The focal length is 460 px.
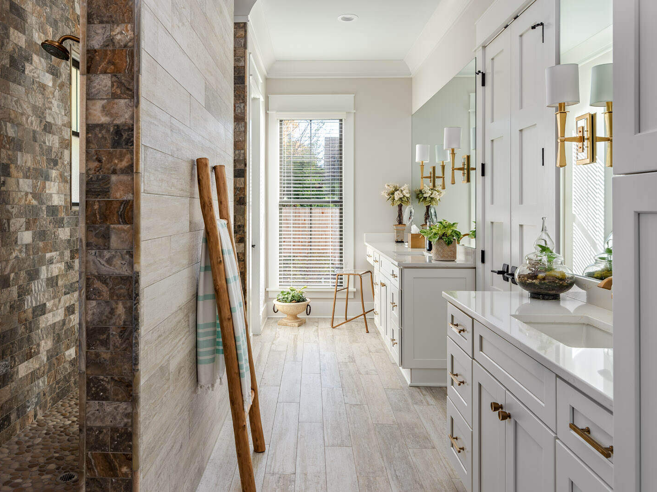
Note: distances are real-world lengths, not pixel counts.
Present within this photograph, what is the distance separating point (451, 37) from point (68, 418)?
3.65 meters

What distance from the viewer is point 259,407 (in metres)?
2.82

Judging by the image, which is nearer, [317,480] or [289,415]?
[317,480]

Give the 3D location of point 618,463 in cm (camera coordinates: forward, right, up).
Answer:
(72, 45, -34)

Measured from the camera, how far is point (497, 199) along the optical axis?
2.87 metres

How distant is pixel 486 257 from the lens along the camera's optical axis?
3066mm

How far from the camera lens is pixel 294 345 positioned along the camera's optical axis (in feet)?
13.7

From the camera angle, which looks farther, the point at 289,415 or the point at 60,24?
the point at 289,415

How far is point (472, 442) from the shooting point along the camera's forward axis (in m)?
1.74

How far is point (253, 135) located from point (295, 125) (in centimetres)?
83

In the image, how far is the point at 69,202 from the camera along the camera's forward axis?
2.00 m

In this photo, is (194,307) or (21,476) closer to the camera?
(21,476)

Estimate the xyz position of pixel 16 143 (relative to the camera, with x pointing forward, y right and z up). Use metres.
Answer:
(1.67, -1.14, 0.38)

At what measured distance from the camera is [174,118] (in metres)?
1.59

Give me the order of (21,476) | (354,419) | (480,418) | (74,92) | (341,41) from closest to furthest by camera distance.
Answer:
(21,476) → (480,418) → (74,92) → (354,419) → (341,41)

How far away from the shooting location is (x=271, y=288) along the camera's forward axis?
5242mm

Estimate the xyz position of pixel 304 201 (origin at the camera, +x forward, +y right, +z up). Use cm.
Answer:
(523, -27, 51)

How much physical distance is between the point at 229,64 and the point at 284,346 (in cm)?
249

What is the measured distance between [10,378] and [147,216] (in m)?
0.95

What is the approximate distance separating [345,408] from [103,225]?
2039mm

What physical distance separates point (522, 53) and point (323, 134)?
293 cm

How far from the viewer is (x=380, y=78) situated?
5156 millimetres

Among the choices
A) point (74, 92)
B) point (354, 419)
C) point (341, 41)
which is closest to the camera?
point (74, 92)
